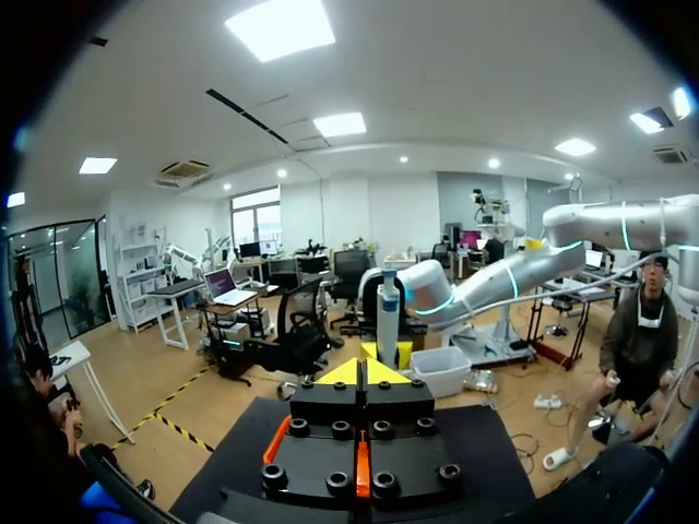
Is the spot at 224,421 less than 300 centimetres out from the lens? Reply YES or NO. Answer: YES.
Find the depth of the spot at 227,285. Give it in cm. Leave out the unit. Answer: 189.2
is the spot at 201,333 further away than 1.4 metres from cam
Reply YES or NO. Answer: YES.
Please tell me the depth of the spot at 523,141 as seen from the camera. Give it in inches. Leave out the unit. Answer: 98.7
